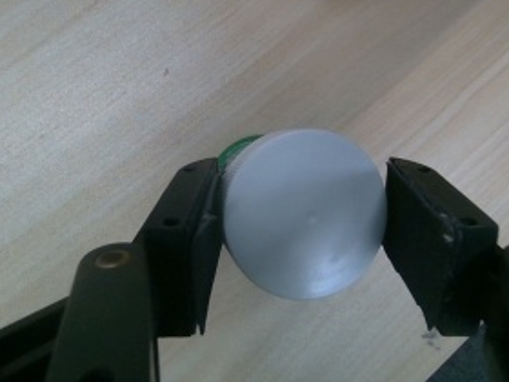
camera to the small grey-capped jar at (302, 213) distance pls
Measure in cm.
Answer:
8.4
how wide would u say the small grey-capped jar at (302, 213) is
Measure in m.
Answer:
0.037
